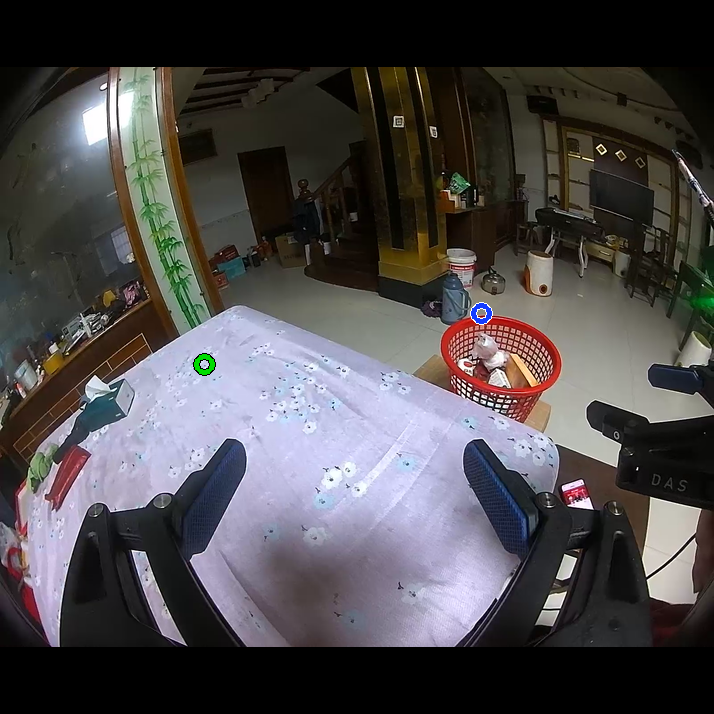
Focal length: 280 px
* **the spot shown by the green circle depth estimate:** 1.8ft
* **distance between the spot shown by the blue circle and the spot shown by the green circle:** 6.7ft
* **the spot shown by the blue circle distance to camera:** 6.6ft
